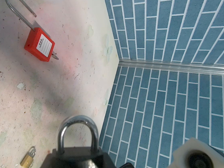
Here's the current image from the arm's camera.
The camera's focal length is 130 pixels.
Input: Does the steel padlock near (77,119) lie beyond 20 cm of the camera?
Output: No
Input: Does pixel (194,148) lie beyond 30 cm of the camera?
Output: No
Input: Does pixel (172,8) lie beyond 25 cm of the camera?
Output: Yes
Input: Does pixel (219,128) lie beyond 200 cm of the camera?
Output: No
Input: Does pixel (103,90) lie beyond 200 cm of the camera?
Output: No
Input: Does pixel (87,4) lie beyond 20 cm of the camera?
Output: Yes
